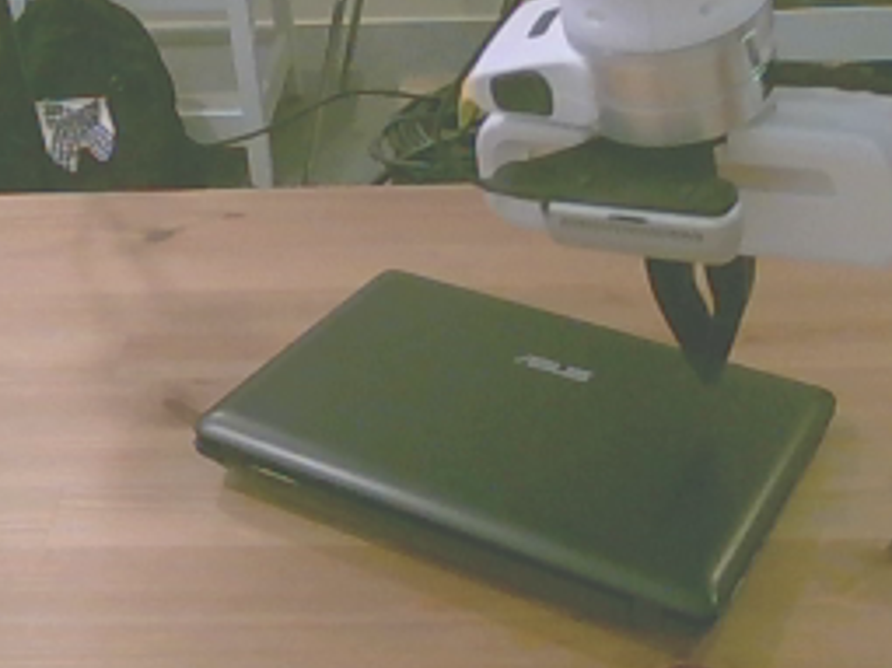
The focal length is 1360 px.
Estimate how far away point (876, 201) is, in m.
0.56
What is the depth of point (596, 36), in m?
0.54
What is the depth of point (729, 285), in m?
0.64
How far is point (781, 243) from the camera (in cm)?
59.9
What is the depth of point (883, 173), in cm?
55.4
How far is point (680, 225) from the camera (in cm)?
61.6
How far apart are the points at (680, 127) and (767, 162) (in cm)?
5.0
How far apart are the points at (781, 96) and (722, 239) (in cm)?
7.6
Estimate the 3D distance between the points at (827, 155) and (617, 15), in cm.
10.8
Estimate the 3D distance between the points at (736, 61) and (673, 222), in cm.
10.0
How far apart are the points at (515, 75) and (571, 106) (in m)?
0.03
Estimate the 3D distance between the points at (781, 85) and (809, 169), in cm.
3.8
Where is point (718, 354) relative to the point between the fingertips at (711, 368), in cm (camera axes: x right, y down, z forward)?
-0.1, -0.8, -2.5
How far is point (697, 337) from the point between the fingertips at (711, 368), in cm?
3.2
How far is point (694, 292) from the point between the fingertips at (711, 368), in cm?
5.8
